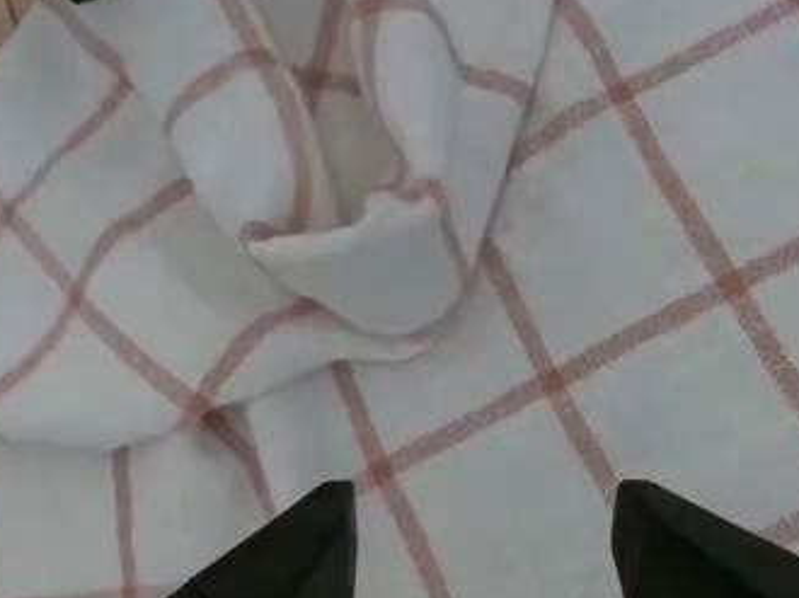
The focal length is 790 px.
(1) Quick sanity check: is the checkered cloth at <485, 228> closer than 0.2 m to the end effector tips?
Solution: yes
